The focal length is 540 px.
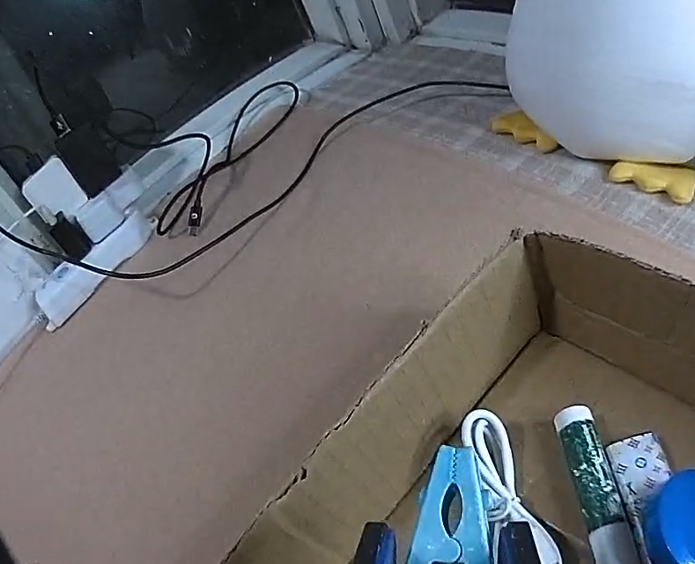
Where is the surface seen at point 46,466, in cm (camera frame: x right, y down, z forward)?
(-22.6, 11.9, 33.8)

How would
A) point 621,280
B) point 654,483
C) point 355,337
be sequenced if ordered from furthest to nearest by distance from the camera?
point 355,337 > point 621,280 > point 654,483

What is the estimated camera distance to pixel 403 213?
355 millimetres

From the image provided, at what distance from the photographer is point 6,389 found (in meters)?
0.431

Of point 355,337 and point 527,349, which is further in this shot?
point 355,337

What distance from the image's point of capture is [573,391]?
218 mm

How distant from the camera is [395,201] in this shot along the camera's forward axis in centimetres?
36.8

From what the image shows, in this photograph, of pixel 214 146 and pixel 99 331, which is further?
pixel 214 146

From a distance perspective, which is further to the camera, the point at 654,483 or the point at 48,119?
the point at 48,119

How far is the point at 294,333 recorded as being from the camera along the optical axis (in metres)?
0.317

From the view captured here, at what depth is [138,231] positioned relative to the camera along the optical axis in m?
0.468

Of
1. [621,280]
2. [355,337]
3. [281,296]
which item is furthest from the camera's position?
[281,296]

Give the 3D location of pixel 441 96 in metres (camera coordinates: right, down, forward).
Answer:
(0.076, -0.167, 0.458)

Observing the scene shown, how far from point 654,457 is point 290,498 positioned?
0.137 meters

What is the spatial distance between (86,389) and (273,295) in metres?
0.165

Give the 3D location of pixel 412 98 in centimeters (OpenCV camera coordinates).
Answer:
(5.2, -16.7, 47.1)

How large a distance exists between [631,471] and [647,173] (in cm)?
20.1

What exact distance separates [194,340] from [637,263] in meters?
0.272

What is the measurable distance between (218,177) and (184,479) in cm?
30.3

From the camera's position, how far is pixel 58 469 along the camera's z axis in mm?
329

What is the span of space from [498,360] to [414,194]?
0.165 meters

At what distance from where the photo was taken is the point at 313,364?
295 millimetres

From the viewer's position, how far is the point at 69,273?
0.447 m
